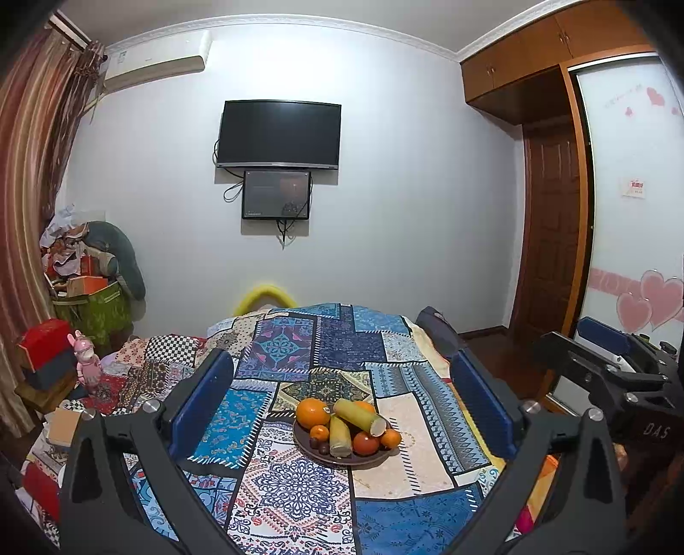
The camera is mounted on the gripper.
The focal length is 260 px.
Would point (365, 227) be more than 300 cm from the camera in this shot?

no

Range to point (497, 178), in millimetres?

It's about 1854 mm away.

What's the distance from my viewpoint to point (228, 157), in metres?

It's about 1.305 m away.

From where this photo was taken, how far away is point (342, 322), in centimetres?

About 88.6 cm.

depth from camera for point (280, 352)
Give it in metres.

Somewhere near 0.717 m.

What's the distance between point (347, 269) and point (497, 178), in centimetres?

Best guess: 151.3 cm.

